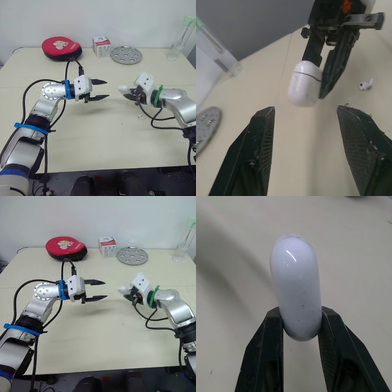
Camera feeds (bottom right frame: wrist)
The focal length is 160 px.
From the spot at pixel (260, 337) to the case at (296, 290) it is 0.026 meters.
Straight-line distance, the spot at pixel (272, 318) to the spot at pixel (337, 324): 0.030 meters.
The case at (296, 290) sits 0.070 meters from the camera.
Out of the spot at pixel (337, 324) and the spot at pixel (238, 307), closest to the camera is the spot at pixel (337, 324).
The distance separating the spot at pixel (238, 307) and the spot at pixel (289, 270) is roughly 0.151 meters.
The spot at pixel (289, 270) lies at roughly 0.068 meters from the camera.
